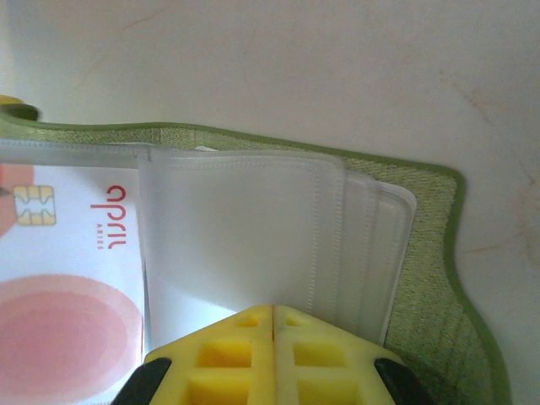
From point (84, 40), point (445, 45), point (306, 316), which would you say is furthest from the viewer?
point (84, 40)

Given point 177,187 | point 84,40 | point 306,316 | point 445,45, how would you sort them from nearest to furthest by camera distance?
point 445,45 → point 306,316 → point 177,187 → point 84,40

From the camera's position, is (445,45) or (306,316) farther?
(306,316)

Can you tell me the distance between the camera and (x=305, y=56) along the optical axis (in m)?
0.079

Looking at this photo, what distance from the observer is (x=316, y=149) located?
81 mm

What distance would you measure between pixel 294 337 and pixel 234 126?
59 millimetres

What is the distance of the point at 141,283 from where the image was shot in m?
0.113

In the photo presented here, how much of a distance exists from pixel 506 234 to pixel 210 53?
0.086m

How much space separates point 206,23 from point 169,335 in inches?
3.99

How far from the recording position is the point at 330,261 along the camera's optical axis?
82mm

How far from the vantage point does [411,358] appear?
7.6 cm

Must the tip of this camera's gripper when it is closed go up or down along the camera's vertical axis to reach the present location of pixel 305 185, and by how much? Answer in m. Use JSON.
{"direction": "up", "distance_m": 0.038}

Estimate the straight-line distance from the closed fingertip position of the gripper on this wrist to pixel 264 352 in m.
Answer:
0.028

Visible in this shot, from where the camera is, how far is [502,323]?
0.065 metres

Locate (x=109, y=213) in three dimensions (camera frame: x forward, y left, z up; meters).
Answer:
(0.103, 0.050, -0.004)

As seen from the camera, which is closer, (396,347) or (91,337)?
(396,347)

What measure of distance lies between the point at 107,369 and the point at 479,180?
4.83 inches

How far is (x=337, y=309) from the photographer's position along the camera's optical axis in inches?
3.31

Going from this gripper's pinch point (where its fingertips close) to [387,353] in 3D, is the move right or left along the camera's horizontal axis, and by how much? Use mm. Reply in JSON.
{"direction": "right", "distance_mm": 23}

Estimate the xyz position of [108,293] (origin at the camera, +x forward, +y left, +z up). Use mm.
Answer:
(108, 52, -30)

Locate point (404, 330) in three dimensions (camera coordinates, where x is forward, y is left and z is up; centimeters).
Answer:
(7.6, -3.1, -2.9)

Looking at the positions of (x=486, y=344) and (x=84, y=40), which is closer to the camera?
(x=486, y=344)

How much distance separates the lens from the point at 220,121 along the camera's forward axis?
0.323ft

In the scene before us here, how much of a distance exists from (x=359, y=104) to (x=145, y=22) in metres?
0.081

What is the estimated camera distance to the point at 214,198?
0.318ft

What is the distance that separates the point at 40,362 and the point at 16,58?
0.163 metres

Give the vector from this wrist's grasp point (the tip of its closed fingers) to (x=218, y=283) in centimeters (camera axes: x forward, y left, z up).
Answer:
(0.9, 1.7, 0.8)
